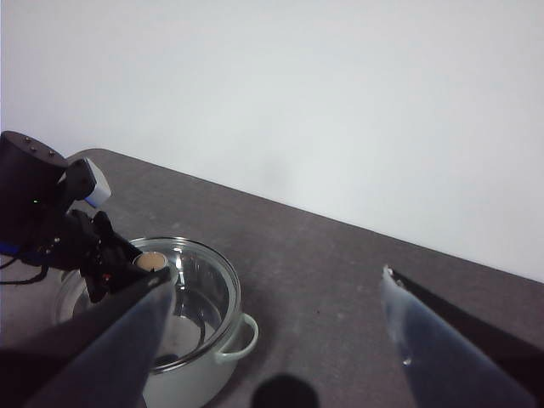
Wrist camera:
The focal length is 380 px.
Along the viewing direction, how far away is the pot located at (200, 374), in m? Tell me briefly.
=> 0.471 meters from the camera.
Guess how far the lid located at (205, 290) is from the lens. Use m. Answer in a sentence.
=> I'd estimate 0.615 meters.
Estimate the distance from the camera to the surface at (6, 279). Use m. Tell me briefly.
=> 0.686 meters, roughly.
